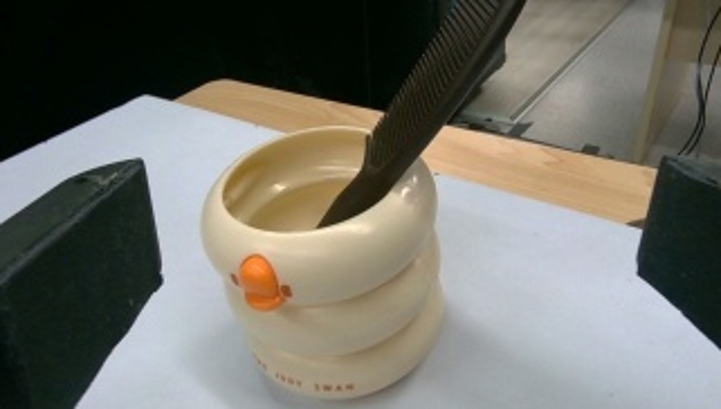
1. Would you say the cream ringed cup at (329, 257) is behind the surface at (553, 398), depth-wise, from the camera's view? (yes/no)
no
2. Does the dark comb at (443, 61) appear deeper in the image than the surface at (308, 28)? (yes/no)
no
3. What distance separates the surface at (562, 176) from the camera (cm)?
38.0 centimeters
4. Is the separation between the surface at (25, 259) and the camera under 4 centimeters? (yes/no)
no
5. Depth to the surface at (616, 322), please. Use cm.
24.6 centimeters
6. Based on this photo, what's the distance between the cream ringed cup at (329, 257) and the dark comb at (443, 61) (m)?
0.083 meters
